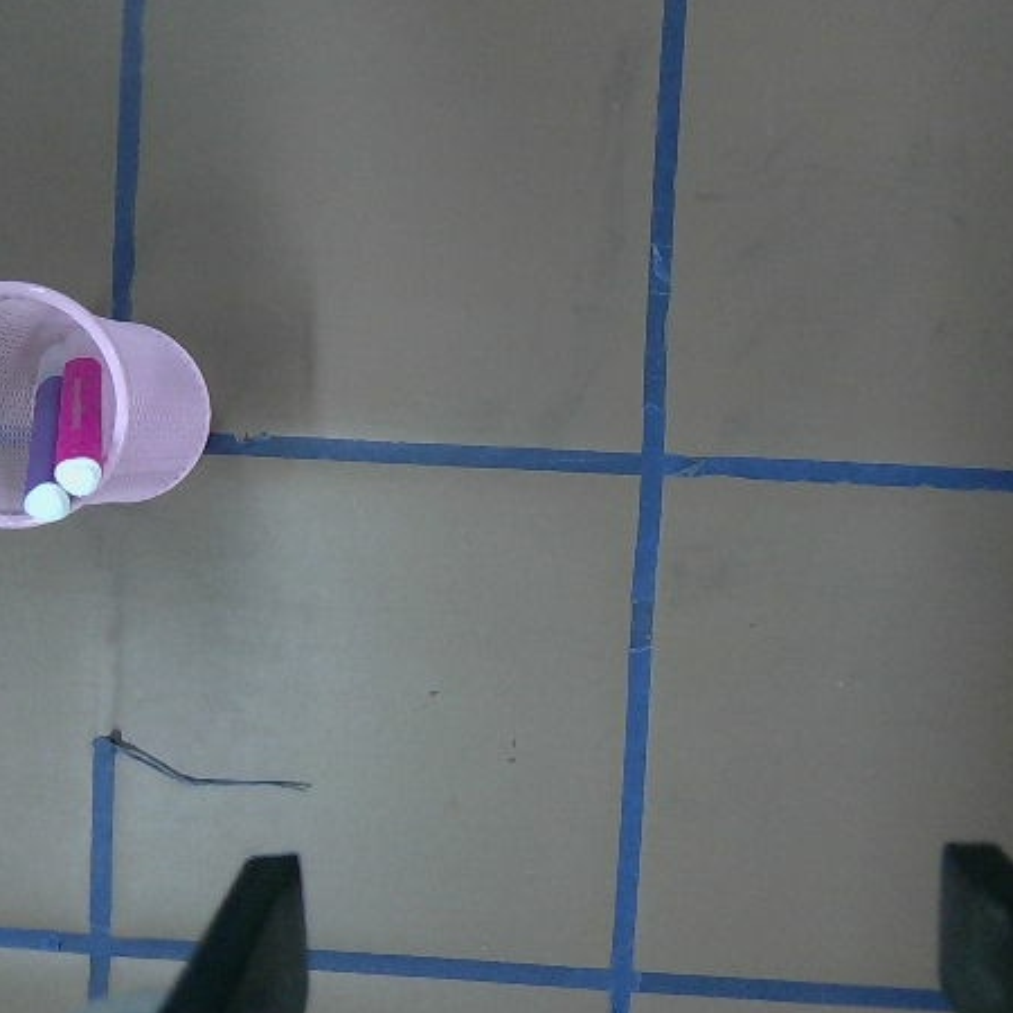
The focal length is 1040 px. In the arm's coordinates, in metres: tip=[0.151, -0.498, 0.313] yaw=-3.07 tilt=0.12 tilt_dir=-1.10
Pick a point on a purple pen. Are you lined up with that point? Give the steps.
Purple pen: at (43, 431)
Spot straight below the gripper: (599, 631)
Offset right in the picture ≈ -0.210 m
Offset up in the picture ≈ 0.090 m
Picture right, in the arm's axes = (cos(yaw), sin(yaw)) = (cos(-3.07), sin(-3.07)) = (-0.997, -0.072)
Picture up, in the arm's axes = (-sin(yaw), cos(yaw)) = (0.072, -0.997)
Move = offset right * picture right + offset up * picture up = -0.210 * (-0.997, -0.072) + 0.090 * (0.072, -0.997) = (0.216, -0.075) m
Target = tip + move = (0.151, -0.498) + (0.216, -0.075) = (0.367, -0.573) m
Length of the move = sqrt(0.216^2 + (-0.075)^2) = 0.229 m
Lined up (within 0.02 m)? 0.229 >= 0.02, so no
